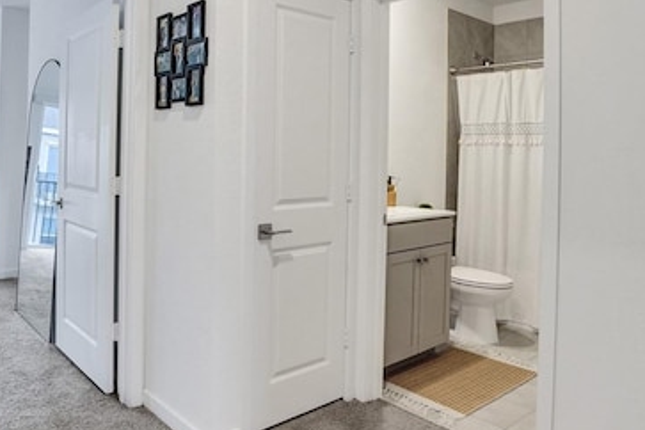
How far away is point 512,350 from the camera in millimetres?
3854

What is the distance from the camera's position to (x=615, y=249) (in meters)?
2.13

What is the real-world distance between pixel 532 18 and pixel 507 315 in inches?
92.0

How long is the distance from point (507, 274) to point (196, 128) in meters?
2.86

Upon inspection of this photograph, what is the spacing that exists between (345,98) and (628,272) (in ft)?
4.44

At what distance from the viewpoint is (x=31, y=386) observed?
277 cm

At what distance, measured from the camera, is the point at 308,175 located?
262 cm

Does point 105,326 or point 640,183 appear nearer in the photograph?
point 640,183

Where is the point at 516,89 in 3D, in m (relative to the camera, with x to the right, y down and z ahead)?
(1.37, -0.92, 4.16)

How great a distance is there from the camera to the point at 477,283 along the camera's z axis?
3792 mm

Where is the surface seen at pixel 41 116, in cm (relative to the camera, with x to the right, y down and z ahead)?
(-221, -77, 402)

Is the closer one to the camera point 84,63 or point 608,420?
point 608,420

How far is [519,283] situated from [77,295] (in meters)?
3.03

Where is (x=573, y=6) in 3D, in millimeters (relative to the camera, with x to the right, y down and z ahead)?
(910, -780, 2129)

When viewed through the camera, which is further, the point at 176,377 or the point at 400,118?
the point at 400,118

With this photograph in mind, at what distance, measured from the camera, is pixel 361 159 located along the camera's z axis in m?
2.83

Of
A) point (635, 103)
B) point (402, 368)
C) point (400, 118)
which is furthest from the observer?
point (400, 118)

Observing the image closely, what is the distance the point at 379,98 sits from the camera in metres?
2.81

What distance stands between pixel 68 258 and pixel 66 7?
1.57m

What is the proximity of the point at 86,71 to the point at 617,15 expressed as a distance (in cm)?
248

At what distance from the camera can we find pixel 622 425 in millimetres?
2169

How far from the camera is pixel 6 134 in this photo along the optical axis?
4816mm

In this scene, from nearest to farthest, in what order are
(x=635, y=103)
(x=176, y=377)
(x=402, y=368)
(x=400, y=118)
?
1. (x=635, y=103)
2. (x=176, y=377)
3. (x=402, y=368)
4. (x=400, y=118)
